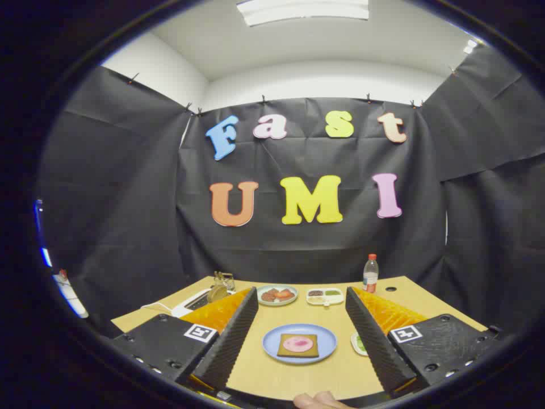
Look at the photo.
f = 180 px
Operator: Give me the direct distance from the white toaster at (193,301) to the pale bowl-like dish at (277,295). I need it in inches. Number only.
Robot: 16.2
Operator: Give me the direct distance from the blue plate at (298,342) to the surface at (459,217). I need it in inches. Number only.
Robot: 42.5
Operator: Give me the direct distance from the surface at (261,158) to the small divided dish at (325,296). I need it in inches. Number only.
Robot: 38.0
Operator: Give me the direct distance from the surface at (377,157) to the surface at (403,242). I need it in inches. Number only.
Robot: 25.2
Operator: Give me the direct distance from the surface at (230,285) to the surface at (215,317). I need it in inches. Number only.
Robot: 31.4
Operator: What's the range from the camera to the small divided dish at (325,296), in inches? Number only.
Robot: 26.4
